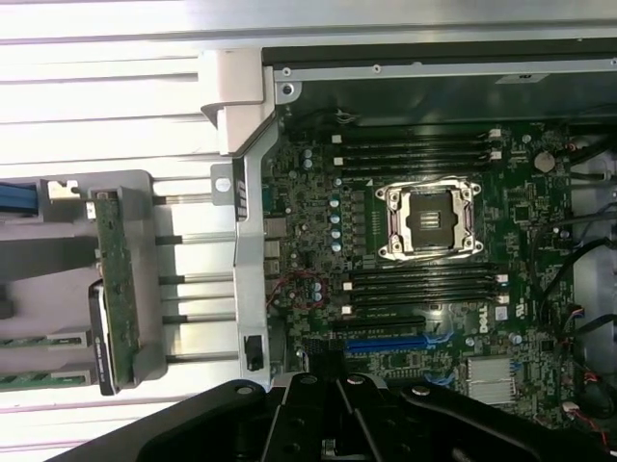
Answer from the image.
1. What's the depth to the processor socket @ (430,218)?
36.0cm
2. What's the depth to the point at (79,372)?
34.7cm
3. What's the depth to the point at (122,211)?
33.1cm
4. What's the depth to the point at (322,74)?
21.0cm
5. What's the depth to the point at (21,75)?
36.6cm
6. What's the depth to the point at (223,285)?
37.7cm
